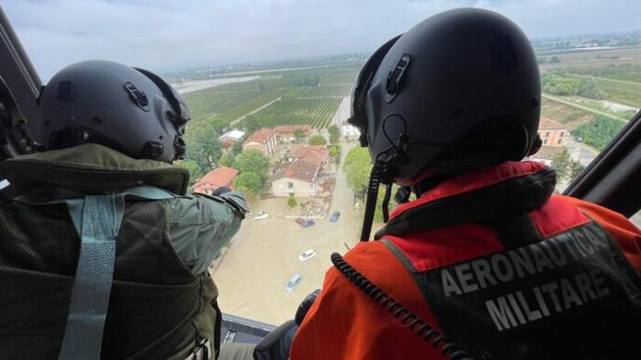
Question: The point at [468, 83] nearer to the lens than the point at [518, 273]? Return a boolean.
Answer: false

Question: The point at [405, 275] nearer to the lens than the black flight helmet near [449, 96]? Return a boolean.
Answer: true

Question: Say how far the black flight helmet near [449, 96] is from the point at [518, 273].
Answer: 0.250 metres

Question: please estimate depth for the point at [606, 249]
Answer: 0.443 metres

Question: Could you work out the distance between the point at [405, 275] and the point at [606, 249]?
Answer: 0.256 metres

